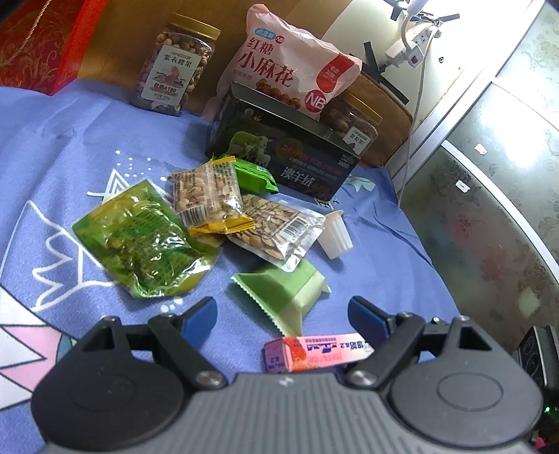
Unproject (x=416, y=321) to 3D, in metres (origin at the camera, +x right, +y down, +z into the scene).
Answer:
(0.051, 0.032, 0.090)

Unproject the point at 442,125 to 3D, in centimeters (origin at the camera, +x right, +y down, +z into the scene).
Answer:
(44.5, -32.7, 59.4)

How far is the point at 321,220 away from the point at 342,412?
21.2 centimetres

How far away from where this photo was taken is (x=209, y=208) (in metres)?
0.193

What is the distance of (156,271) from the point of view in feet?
0.487

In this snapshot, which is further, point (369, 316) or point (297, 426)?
point (369, 316)

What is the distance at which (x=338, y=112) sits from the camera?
471 mm

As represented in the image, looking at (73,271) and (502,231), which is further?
(502,231)

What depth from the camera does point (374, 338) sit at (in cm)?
10.7

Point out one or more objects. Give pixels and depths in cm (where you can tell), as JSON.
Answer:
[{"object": "pink box", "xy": [314, 353], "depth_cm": 15.3}, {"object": "pale green wafer packet", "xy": [283, 290], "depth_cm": 18.4}, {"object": "clear seed packet", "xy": [276, 227]}, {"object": "blue cloth", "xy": [52, 168]}, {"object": "yellow nut packet", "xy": [210, 199], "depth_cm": 20.0}, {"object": "white jelly cup", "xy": [335, 234], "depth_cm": 28.2}]

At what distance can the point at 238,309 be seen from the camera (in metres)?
0.177

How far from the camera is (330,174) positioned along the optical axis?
1.216 ft

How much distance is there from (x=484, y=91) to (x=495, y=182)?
0.281 meters

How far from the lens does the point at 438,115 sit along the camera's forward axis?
59.8cm

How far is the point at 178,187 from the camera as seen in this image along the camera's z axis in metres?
0.211

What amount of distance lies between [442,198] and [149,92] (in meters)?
0.699

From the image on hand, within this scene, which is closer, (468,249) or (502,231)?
(502,231)

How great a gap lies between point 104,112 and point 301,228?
28.7 cm
